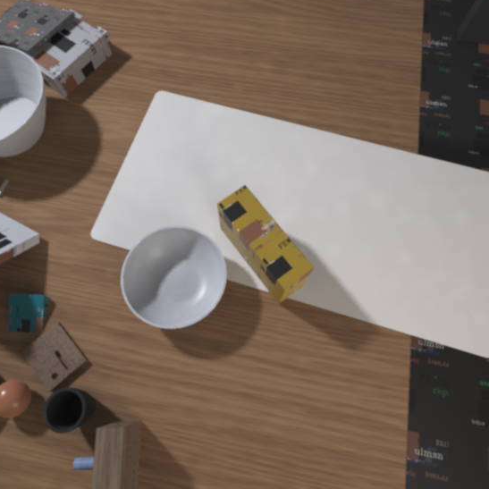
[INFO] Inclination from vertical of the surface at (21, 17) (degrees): 73
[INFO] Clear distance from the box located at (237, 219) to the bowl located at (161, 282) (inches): 1
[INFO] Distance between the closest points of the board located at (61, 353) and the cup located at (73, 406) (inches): 1
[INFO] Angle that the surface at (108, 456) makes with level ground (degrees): 0
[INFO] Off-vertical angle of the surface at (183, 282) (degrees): 90
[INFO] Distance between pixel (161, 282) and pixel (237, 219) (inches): 6
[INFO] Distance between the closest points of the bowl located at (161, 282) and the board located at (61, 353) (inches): 4
